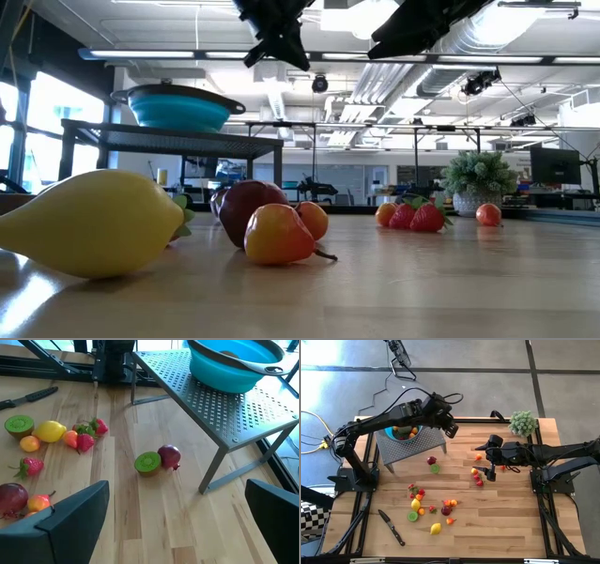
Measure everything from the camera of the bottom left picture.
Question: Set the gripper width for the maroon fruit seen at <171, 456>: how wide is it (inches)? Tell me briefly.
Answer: About 1.6 in.

